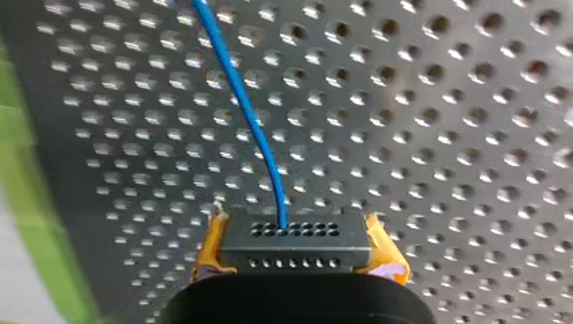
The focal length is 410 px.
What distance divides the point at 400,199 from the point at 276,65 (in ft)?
0.305

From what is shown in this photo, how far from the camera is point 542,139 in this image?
18.1 cm

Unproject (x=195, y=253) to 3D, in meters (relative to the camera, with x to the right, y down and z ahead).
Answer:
(-0.061, 0.053, 0.269)

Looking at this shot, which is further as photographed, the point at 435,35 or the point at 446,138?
the point at 446,138

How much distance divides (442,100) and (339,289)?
0.426ft

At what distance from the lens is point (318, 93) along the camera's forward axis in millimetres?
195

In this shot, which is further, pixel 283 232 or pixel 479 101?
pixel 479 101

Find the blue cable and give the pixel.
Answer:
[250, 122]

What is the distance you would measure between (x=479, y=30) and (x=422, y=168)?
66mm

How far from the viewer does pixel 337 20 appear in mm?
176

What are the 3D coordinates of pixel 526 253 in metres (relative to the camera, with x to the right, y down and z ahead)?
(0.122, 0.041, 0.210)

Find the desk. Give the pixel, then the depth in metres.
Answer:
[438,135], 0.190 metres

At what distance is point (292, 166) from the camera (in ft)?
0.713

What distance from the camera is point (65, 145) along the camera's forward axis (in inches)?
9.77

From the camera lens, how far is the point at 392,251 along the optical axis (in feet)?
0.380

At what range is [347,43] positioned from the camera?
0.588ft

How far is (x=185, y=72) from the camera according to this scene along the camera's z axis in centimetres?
20.5

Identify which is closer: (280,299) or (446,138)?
(280,299)

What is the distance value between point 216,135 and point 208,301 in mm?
149

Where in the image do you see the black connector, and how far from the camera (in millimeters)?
(295, 254), 110 millimeters
